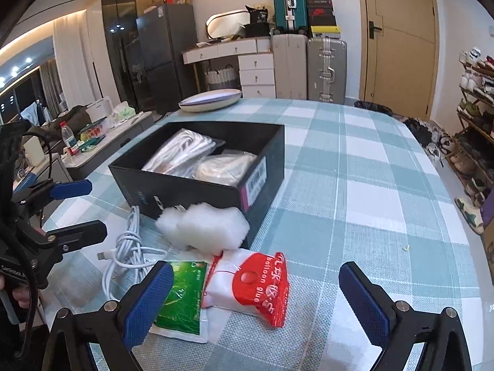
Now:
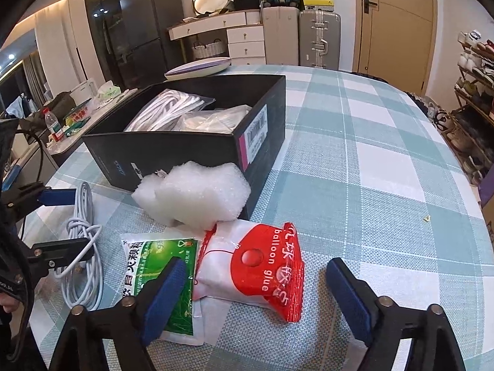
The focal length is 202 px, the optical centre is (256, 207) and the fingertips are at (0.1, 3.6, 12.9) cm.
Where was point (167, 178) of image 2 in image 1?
[187, 214]
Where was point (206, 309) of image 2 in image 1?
[211, 316]
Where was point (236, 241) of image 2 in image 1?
[237, 264]
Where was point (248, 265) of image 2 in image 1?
[245, 283]
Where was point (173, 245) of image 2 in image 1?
[188, 265]
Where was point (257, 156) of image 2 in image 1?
[257, 199]
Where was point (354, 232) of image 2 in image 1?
[335, 260]
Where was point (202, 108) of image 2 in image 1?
[214, 150]
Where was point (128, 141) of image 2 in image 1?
[152, 178]
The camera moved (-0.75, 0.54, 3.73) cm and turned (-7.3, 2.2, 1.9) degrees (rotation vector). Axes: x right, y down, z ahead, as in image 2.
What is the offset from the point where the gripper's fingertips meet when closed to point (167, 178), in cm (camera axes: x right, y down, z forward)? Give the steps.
Match in image 1: (187, 214)
Lens distortion: too large to triangulate
Depth by eye ~ 11.1 cm
Right of the camera ~ -5.3 cm
Down from the camera ~ -1.7 cm
Offset = (right, down, depth) - fingertips = (-5.3, -1.7, 11.1) - (0.1, 3.6, 12.9) = (-5.4, -5.3, -1.8) cm
Between the fingers? no
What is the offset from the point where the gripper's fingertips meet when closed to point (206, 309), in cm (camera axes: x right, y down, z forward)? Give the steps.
Match in image 1: (211, 316)
Lens distortion: too large to triangulate
Depth by eye ~ 11.1 cm
Right of the camera ~ -3.1 cm
Down from the camera ~ 6.3 cm
Offset = (right, down, depth) - fingertips = (-3.1, 6.3, 11.1) - (0.1, 3.6, 12.9) = (-3.2, 2.7, -1.8) cm
Between the fingers? no
